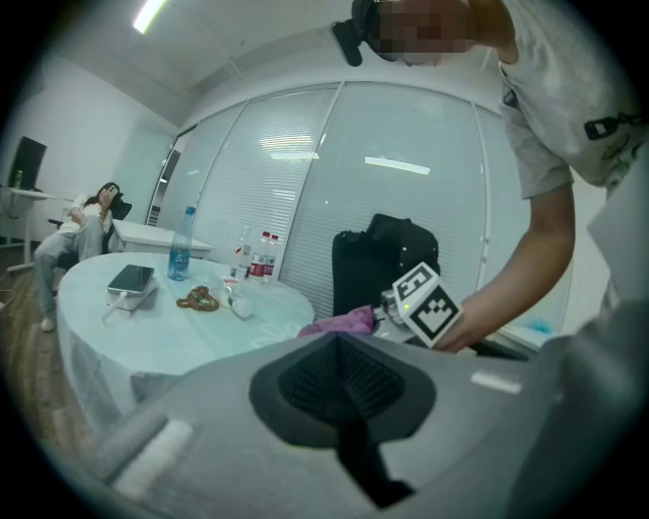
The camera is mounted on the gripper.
> distance from camera to the cloth at (340, 325) in cm? Digits only.
21.9
